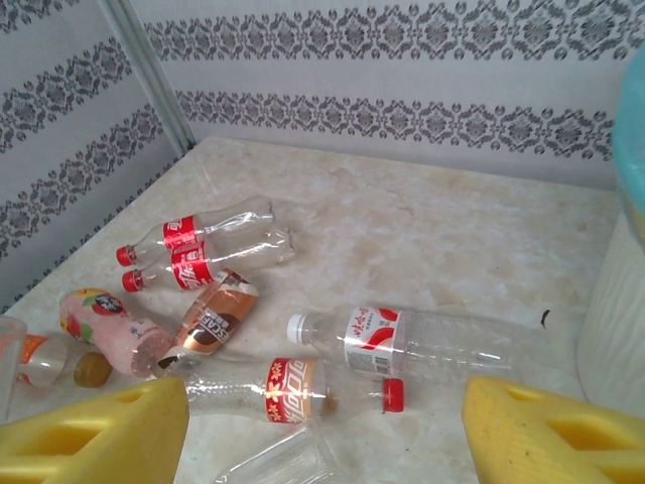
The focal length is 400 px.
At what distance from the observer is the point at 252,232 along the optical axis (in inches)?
22.11

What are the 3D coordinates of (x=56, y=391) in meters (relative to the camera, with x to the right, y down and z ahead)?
(-0.329, 0.180, 0.486)

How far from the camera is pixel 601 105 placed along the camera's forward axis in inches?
19.18

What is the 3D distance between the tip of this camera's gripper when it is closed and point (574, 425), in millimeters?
50

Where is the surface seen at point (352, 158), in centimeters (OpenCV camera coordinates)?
(5.3, -15.6, 71.0)

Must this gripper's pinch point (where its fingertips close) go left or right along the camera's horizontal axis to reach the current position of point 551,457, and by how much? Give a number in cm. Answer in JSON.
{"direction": "right", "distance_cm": 3.4}

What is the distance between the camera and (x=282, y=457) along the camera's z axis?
374 millimetres

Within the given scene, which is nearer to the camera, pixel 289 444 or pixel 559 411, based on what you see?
pixel 559 411

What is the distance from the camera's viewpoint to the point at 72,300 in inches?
19.81

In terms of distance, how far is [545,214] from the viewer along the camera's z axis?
53.0 centimetres

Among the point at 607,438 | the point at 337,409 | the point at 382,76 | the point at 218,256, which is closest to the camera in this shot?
the point at 607,438

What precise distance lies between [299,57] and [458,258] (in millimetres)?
405

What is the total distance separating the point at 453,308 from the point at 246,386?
247 mm

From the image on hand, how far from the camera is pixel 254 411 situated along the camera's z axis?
15.04 inches

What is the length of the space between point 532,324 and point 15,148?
0.79 m

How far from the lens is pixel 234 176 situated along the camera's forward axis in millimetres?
745

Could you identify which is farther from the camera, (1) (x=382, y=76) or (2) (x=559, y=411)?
(1) (x=382, y=76)

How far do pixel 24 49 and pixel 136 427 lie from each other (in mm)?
777

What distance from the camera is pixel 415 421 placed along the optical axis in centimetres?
38.1

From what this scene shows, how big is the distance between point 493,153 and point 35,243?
2.561 ft

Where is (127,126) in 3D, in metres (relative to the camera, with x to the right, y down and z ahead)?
(-0.394, -0.241, 0.793)

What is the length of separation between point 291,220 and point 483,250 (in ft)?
0.93

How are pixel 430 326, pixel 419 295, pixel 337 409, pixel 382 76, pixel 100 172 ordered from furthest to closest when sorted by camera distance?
pixel 100 172 → pixel 382 76 → pixel 419 295 → pixel 430 326 → pixel 337 409

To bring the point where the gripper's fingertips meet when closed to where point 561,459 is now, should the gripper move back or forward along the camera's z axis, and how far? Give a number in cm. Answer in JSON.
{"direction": "back", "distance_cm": 3.5}

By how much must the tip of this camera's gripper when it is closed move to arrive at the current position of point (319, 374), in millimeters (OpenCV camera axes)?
(-3, 87, 286)

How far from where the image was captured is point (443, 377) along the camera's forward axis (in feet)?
1.33

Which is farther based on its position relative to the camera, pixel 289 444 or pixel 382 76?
pixel 382 76
